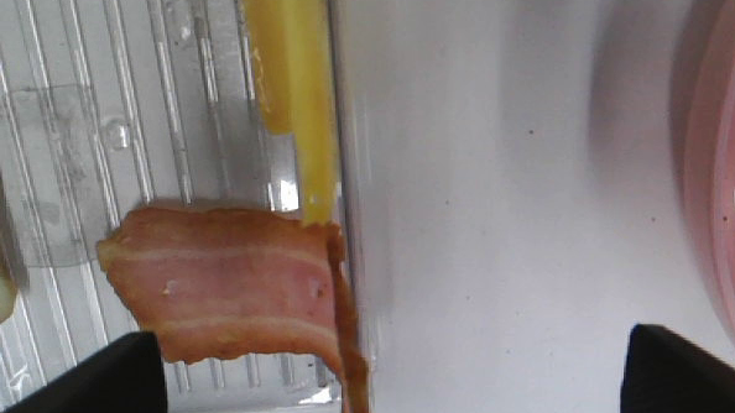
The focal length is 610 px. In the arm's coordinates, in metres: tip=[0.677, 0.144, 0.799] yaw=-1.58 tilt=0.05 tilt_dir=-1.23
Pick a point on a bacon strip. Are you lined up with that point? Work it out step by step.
Bacon strip: at (227, 282)
Spot straight below the gripper: (380, 239)
Gap right in the picture ≈ -0.045 m
Gap up in the picture ≈ -0.011 m
Picture right, in the arm's axes = (cos(yaw), sin(yaw)) = (cos(-1.58), sin(-1.58)) = (-0.009, -1.000)
Picture up, in the arm's axes = (-sin(yaw), cos(yaw)) = (1.000, -0.009)
Move = gap right × picture right + gap up × picture up = -0.045 × (-0.009, -1.000) + (-0.011) × (1.000, -0.009) = (-0.011, 0.045) m
Goal = tip + move = (0.677, 0.144) + (-0.011, 0.045) = (0.666, 0.189) m
Distance to move = √((-0.011)² + 0.045²) = 0.046 m
Lined up (within 0.02 m)? 0.046 ≥ 0.02, so no
